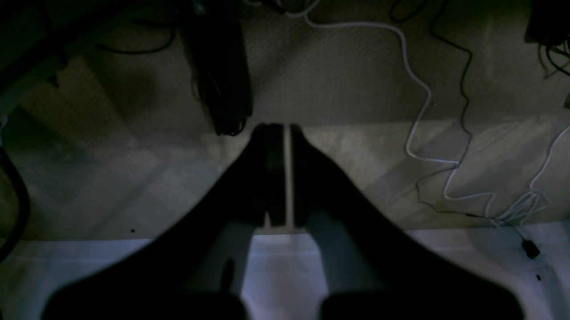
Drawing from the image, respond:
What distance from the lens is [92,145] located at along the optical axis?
758 mm

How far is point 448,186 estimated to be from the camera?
97.9cm

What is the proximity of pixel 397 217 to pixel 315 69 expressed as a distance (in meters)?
0.838

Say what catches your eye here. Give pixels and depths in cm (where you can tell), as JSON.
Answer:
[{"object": "black post", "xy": [223, 80], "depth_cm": 56.9}, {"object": "white cable", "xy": [422, 111]}]

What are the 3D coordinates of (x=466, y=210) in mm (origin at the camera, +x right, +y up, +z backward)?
(834, -234, -1120)

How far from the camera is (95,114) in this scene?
683 millimetres

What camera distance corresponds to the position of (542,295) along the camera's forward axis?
1.038 m

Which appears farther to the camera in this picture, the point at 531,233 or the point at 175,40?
the point at 531,233

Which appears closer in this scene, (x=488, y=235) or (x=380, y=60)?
(x=380, y=60)

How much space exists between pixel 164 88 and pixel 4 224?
1.057 metres

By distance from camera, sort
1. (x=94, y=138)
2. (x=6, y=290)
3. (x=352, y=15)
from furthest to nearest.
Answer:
(x=6, y=290)
(x=94, y=138)
(x=352, y=15)

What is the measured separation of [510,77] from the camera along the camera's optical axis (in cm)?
65.8

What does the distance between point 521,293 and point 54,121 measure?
186.7 centimetres

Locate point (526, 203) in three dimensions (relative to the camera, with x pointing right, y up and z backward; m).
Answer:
(1.105, -0.198, -1.105)

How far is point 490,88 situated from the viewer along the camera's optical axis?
0.679 m

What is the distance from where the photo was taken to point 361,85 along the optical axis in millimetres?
654

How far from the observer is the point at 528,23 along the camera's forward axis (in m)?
0.561

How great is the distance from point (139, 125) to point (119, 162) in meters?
0.194
